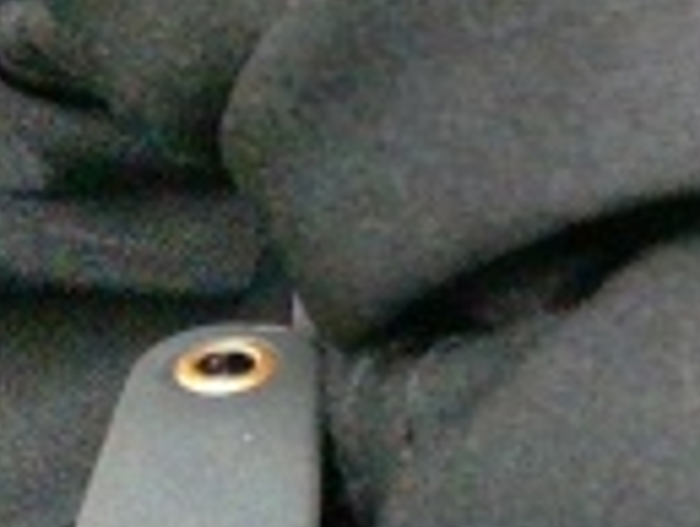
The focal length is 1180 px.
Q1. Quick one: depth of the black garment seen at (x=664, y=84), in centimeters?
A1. Depth: 6.8 centimetres.

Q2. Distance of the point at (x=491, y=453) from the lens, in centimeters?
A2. About 6.7 centimetres from the camera.

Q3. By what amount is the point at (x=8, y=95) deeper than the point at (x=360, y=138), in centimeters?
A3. Roughly 2.8 centimetres farther from the camera.

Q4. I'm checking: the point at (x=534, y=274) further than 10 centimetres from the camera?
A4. no

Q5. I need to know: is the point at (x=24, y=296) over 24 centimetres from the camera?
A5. no

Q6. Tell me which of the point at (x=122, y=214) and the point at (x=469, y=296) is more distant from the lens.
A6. The point at (x=122, y=214) is the more distant one.

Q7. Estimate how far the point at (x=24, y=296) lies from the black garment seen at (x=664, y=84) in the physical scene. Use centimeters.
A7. Just about 6.4 centimetres.

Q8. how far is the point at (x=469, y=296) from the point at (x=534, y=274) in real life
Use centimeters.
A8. Around 0.4 centimetres, point to point.

